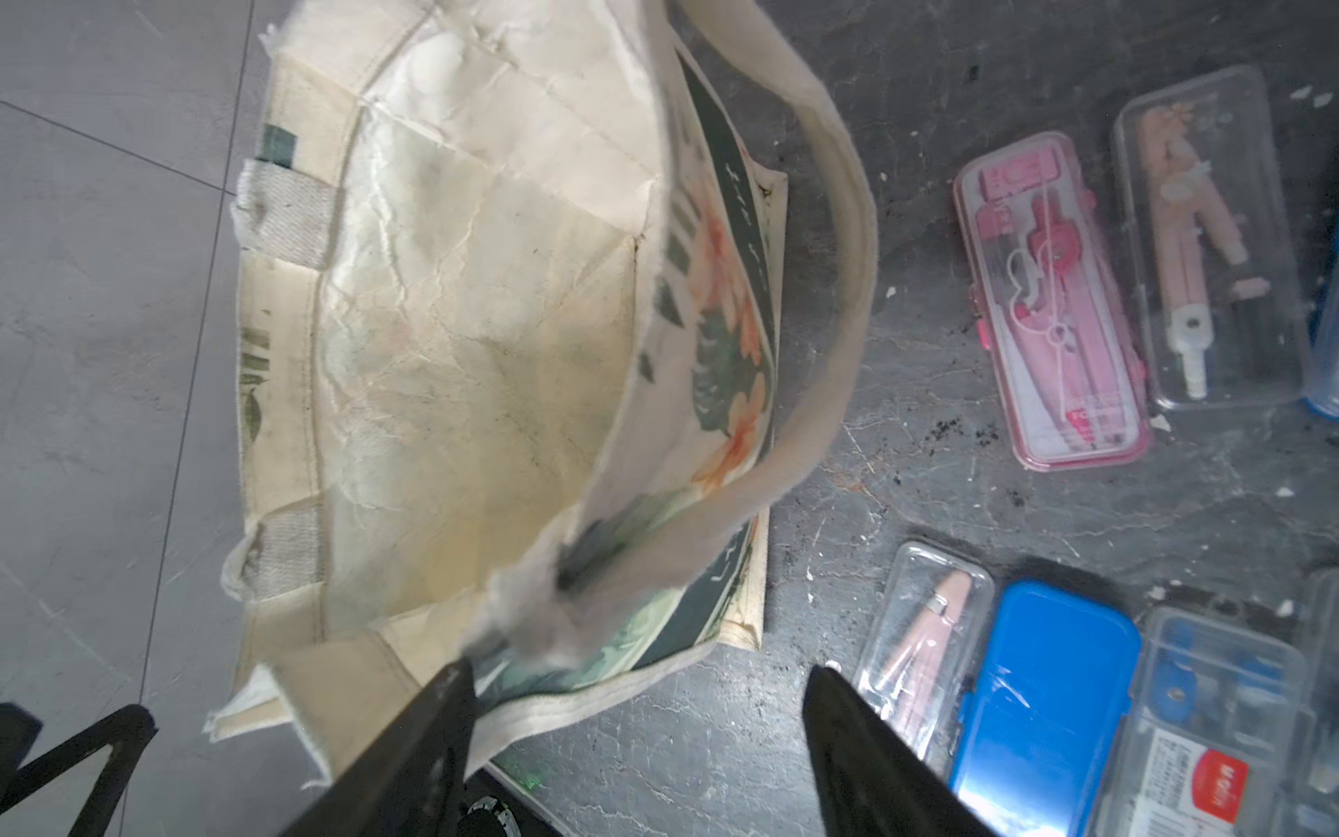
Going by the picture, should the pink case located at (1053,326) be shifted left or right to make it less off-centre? Left
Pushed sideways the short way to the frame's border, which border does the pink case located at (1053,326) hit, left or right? Right
